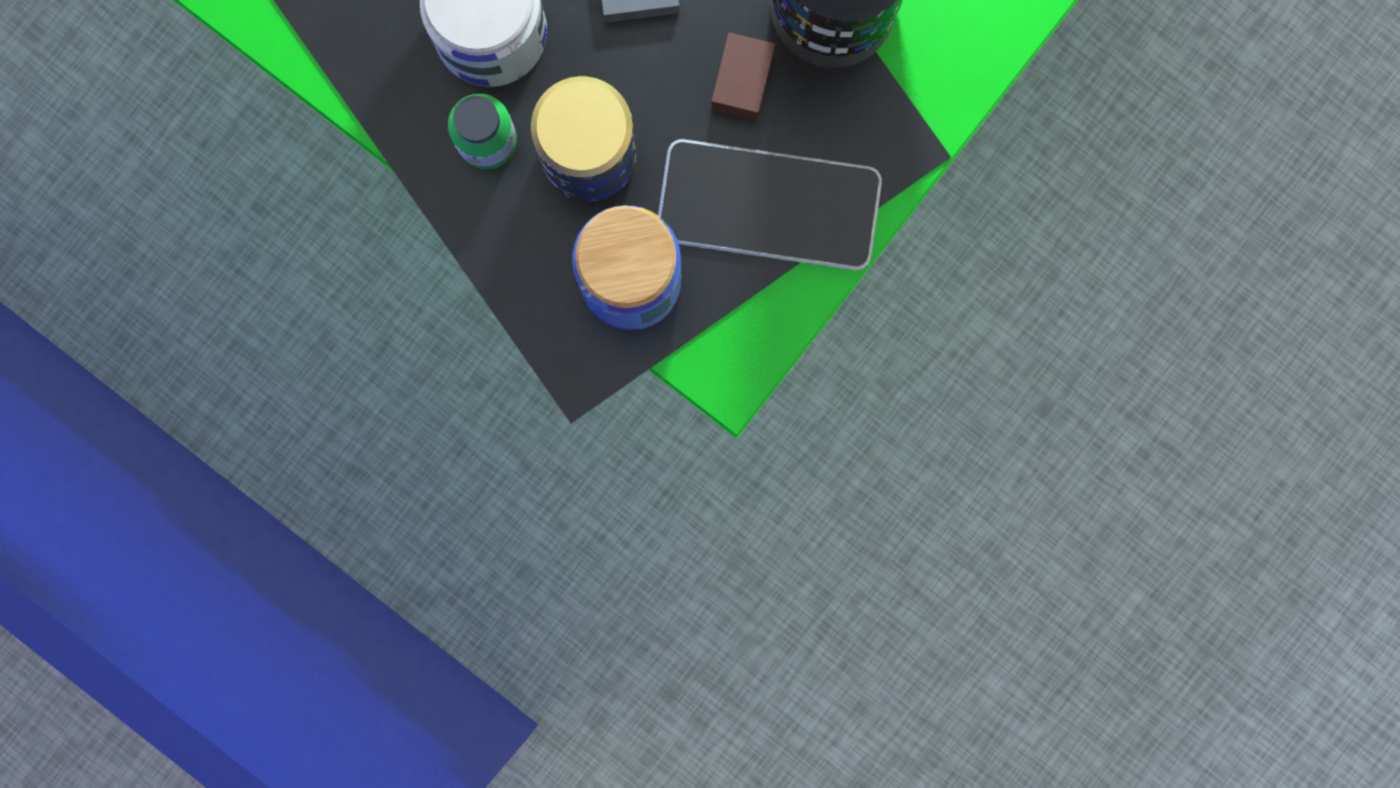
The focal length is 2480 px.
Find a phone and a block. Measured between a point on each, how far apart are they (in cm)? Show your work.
Phone: pixel (770, 204), depth: about 172.1 cm
Block: pixel (742, 76), depth: about 170.1 cm
Offset across the image: about 8.8 cm
Depth offset = 172.1 - 170.1 = 2.0 cm
Straight-line distance = sqrt(offset across the image^2 + depth offset^2) = sqrt(8.8^2 + 2.0^2) = 9.0 cm
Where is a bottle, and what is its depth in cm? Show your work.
Pixel: (482, 131)
Edge pixels: (455, 145), (509, 118)
Size in the image = sqrt((509 - 455)^2 + (145 - 118)^2) = 60 px
Real size: about 4.1 cm
Distance = focal length * real size / size in the image = 2480 * 4.1 / 60 = 169.5 cm
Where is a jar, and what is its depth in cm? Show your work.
Pixel: (628, 267)
Edge pixels: (573, 268), (680, 268)
Size in the image = 680 - 573 = 107 px
Real size: about 6.8 cm
Distance = focal length * real size / size in the image = 2480 * 6.8 / 107 = 157.6 cm
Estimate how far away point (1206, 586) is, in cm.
247.4
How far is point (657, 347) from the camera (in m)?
1.72
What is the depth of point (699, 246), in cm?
172.1
